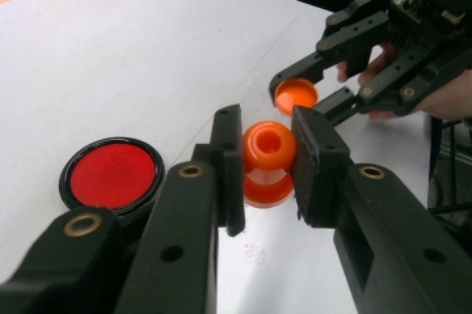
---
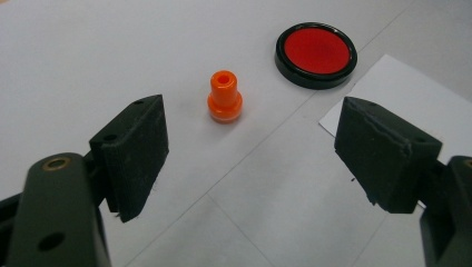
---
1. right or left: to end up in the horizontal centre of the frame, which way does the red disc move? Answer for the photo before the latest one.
right
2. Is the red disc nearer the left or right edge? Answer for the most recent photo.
right
